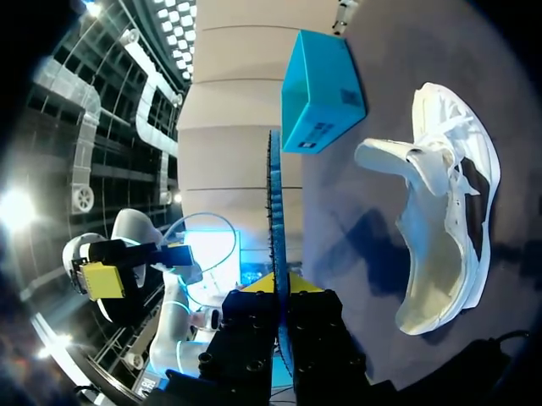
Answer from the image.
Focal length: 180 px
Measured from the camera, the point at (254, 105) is 1.70 m away.
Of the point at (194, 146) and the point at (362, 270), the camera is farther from the point at (194, 146).
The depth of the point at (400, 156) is 0.09 m.
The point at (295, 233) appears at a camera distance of 2.08 m.
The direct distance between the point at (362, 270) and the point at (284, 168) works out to 1.59 m.
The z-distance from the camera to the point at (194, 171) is 1.74 m.
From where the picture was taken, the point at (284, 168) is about 1.86 m away.
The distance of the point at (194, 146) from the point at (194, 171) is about 0.27 m.
